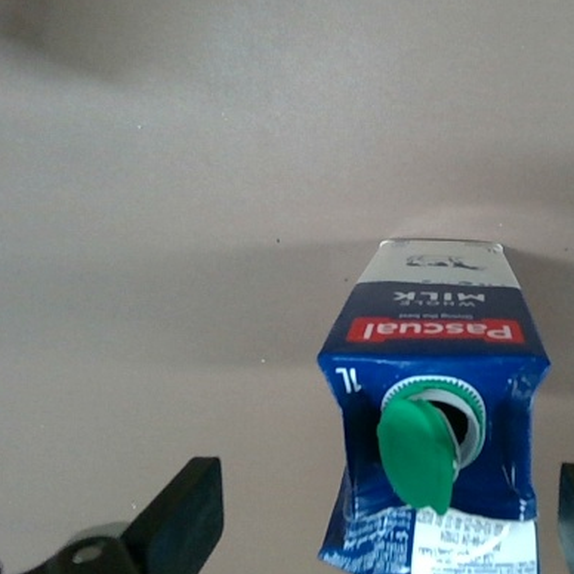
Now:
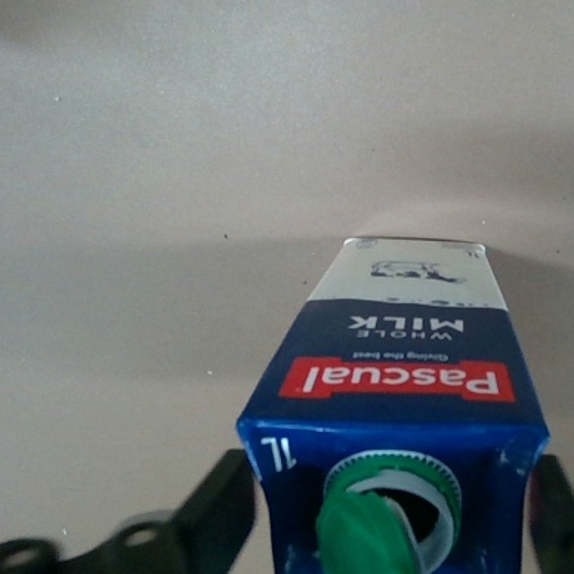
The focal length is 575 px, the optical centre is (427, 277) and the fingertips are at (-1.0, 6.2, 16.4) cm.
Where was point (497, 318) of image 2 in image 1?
[512, 293]
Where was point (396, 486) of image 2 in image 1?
[437, 399]
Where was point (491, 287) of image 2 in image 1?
[507, 273]
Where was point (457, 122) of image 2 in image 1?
[476, 139]
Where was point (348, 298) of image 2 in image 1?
[390, 280]
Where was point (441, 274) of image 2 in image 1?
[465, 264]
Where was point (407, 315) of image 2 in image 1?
[439, 291]
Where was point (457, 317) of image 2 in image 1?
[479, 292]
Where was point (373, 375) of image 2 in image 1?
[416, 327]
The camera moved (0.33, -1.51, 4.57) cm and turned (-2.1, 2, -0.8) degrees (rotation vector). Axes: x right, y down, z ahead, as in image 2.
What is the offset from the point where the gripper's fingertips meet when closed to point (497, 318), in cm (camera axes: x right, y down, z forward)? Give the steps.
Same point in image 1: (512, 293)
Lens distortion: small
Without the rotation = (512, 293) rotated by (2.1, -2, 0.8) degrees = (491, 273)
Shift in y = 273 - 318 = -45 px
Pixels from centre = 273 - 277 = -4 px
Depth = (focal length * move down - pixels from centre * move ahead) / shift = (575 * (-1.51) - (-4) * 4.57) / (-45) = (-868.25 - (-18.28)) / (-45) = -849.97 / (-45) = 18.9 cm
Right of the camera = (x - centre x) * depth / focal length = (497 - 427) * 18.9 / 575 = 2.3 cm
Down from the camera = (y - centre y) * depth / focal length = (318 - 277) * 18.9 / 575 = 1.3 cm
Offset = (right, down, depth) - fingertips = (2.3, 1.3, 18.9) - (-1.0, 6.2, 16.4) = (3.3, -4.9, 2.5) cm
Between the fingers? no
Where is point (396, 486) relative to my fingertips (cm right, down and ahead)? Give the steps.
Same point in image 1: (437, 399)
Lens distortion: small
Without the rotation = (437, 399) rotated by (2.1, -2, 0.8) degrees = (415, 377)
Shift in y = 377 - 486 = -109 px
Pixels from centre = 377 - 277 = 100 px
Depth = (focal length * move down - pixels from centre * move ahead) / shift = (575 * (-1.51) - 100 * 4.57) / (-109) = (-868.25 - 457) / (-109) = -1325.25 / (-109) = 12.2 cm
Right of the camera = (x - centre x) * depth / focal length = (396 - 427) * 12.2 / 575 = -0.7 cm
Down from the camera = (y - centre y) * depth / focal length = (486 - 277) * 12.2 / 575 = 4.4 cm
Offset = (right, down, depth) - fingertips = (-0.7, 4.4, 12.2) - (-1.0, 6.2, 16.4) = (0.3, -1.8, -4.2) cm
Between the fingers? no
